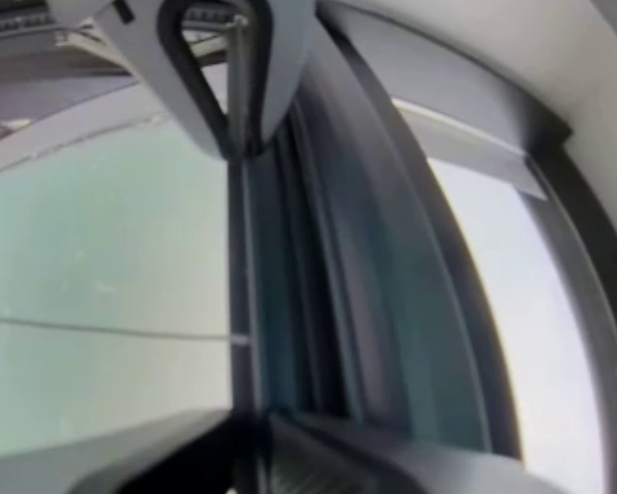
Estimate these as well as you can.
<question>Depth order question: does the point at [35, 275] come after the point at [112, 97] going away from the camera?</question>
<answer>No.</answer>
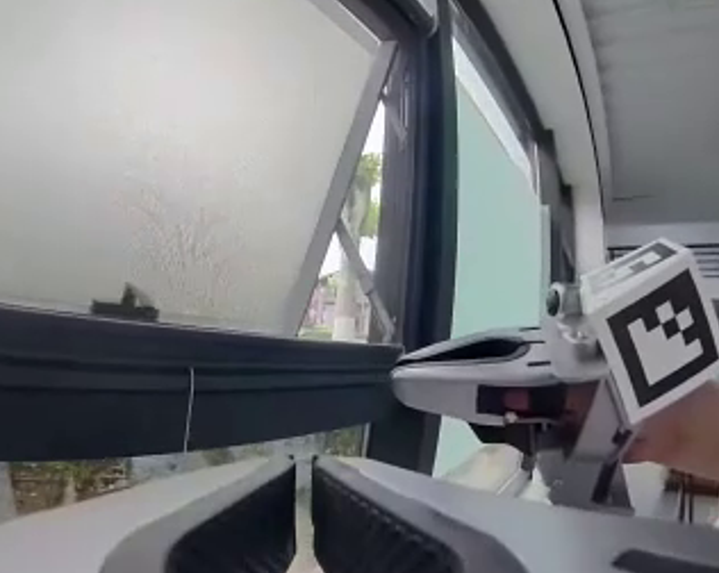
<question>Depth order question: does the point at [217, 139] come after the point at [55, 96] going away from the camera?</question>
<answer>Yes.</answer>
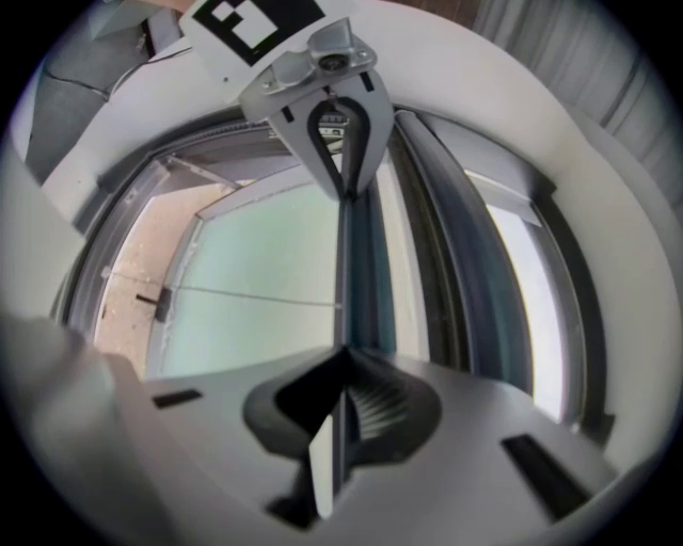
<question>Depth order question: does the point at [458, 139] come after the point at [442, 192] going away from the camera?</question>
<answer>Yes.</answer>
